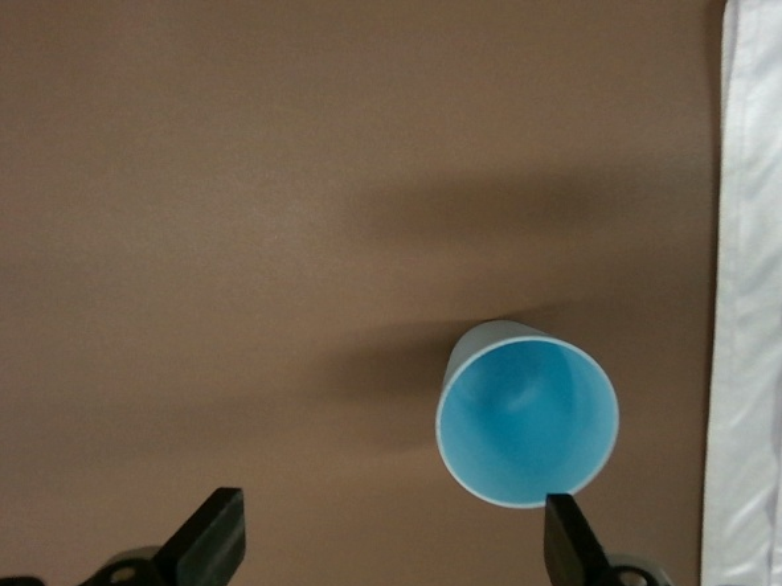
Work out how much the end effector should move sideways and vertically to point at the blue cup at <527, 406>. 6.7 cm to the right and 0.4 cm up
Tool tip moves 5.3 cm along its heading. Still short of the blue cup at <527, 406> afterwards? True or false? True
